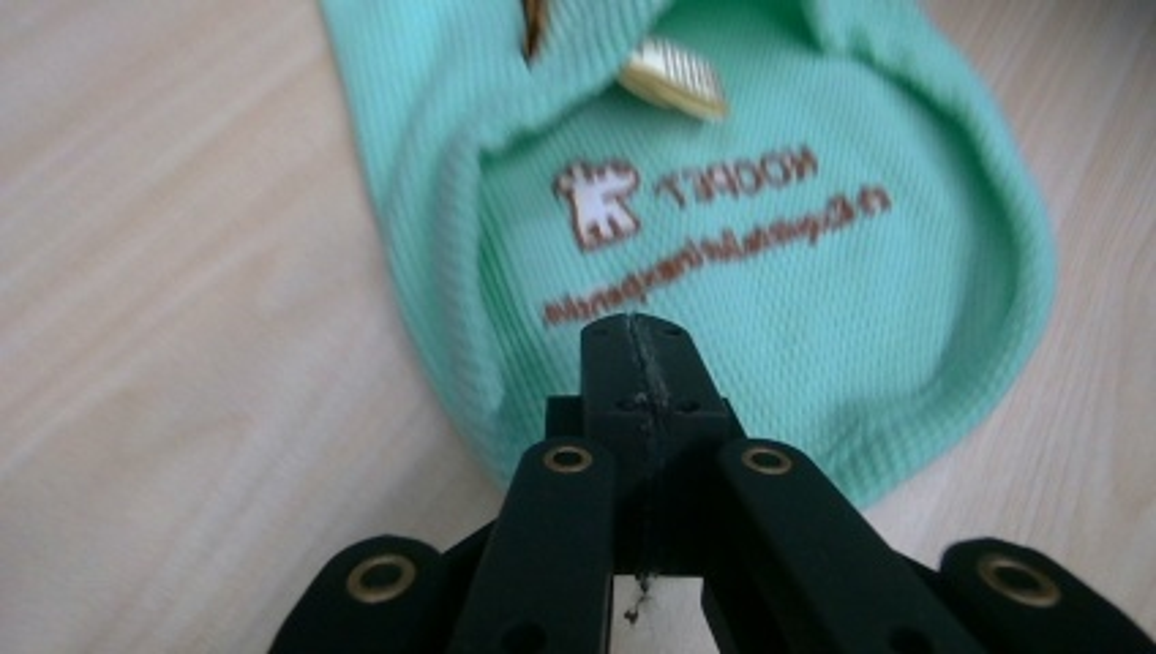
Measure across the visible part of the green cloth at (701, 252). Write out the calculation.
Real size ~ 16.3 cm
Edges: (388, 252), (1051, 252)
Apparent size = 1051 - 388 = 663 px
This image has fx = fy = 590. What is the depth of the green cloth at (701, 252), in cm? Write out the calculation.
Distance = focal length * real size / apparent size = 590 * 16.3 / 663 = 14.5 cm
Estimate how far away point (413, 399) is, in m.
0.12
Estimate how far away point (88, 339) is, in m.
0.12
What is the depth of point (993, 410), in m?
0.14
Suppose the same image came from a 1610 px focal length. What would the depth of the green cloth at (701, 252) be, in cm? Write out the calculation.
Distance = focal length * real size / apparent size = 1610 * 16.3 / 663 = 39.6 cm
